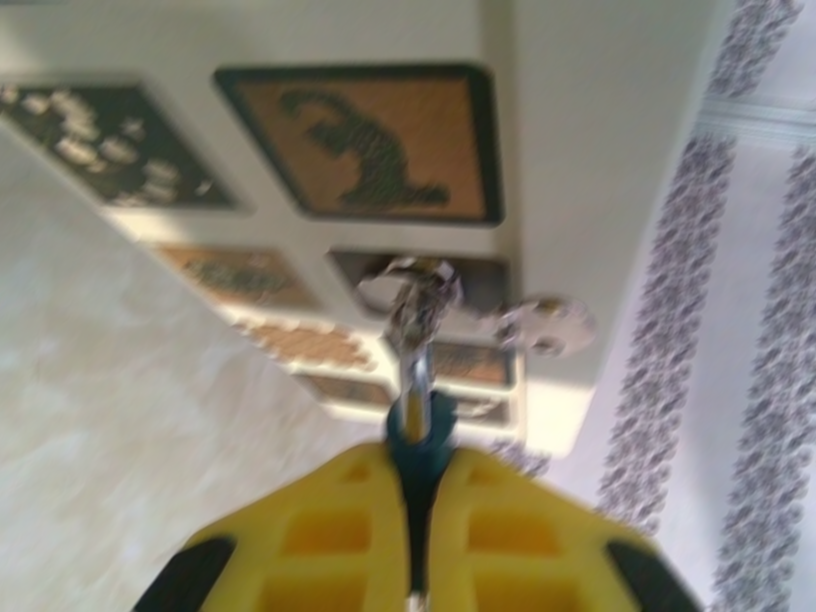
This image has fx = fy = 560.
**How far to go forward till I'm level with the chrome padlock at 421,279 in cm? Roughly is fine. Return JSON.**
{"result_cm": 1}

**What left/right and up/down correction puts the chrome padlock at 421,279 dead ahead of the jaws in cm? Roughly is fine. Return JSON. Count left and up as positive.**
{"left_cm": 0, "up_cm": 3}

